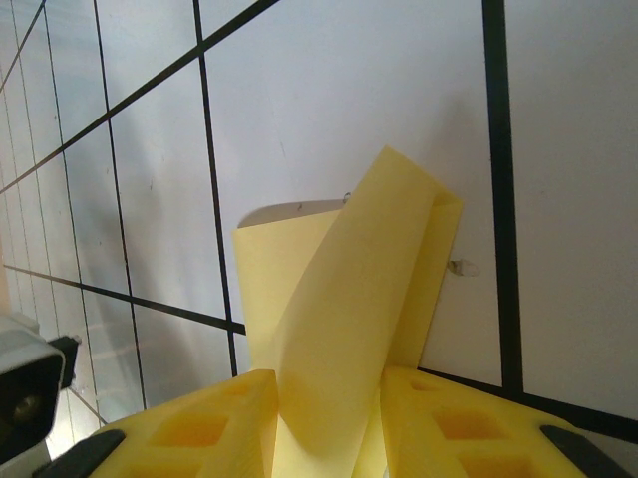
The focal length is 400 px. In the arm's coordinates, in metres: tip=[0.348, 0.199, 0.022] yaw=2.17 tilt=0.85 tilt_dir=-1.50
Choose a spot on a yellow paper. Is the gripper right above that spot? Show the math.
Yellow paper: at (351, 283)
Spot straight below the gripper: (344, 380)
Offset right in the picture: about 0.003 m
Offset up in the picture: about 0.024 m
Picture right, in the arm's axes = (cos(yaw), sin(yaw)) = (cos(2.17), sin(2.17)) = (-0.564, 0.826)
Picture up, in the arm's axes = (-sin(yaw), cos(yaw)) = (-0.826, -0.564)
Move = offset right * picture right + offset up * picture up = 0.003 * (-0.564, 0.826) + 0.024 * (-0.826, -0.564) = (-0.022, -0.011) m
Target = tip + move = (0.348, 0.199) + (-0.022, -0.011) = (0.326, 0.188) m
Length of the move = sqrt((-0.022)^2 + (-0.011)^2) = 0.025 m
Lined up (within 0.02 m)? 0.025 >= 0.02, so no
